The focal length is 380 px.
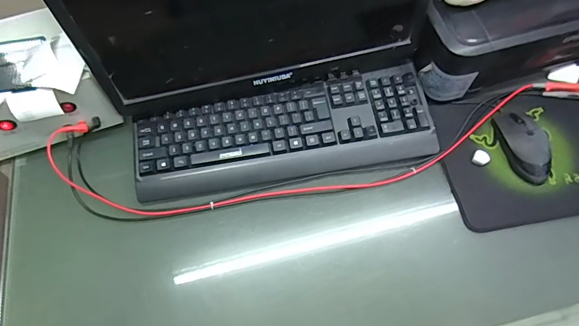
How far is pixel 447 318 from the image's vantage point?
47.4cm

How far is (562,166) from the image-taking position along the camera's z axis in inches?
21.60

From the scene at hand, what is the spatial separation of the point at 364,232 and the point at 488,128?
0.838ft

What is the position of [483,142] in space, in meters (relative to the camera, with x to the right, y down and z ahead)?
(0.291, -0.031, 0.572)

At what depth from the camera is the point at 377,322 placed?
0.47 meters

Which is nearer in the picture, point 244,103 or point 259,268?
point 259,268

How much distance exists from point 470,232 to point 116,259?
0.48 metres

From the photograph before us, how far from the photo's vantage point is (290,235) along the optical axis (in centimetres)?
51.8

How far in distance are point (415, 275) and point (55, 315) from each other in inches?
18.52

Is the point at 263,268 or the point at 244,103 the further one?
the point at 244,103

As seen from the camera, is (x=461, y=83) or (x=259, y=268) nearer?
(x=259, y=268)

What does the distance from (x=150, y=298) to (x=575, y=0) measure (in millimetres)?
730

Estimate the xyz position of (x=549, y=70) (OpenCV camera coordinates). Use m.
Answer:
(0.427, -0.152, 0.626)

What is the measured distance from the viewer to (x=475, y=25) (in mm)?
512

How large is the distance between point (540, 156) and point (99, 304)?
62.9 centimetres

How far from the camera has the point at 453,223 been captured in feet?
1.71

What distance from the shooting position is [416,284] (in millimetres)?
488

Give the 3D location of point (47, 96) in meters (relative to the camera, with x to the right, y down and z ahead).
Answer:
(-0.309, -0.085, 0.488)

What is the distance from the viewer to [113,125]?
0.58 m

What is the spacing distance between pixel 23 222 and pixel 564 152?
30.91 inches

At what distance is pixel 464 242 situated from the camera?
0.51m
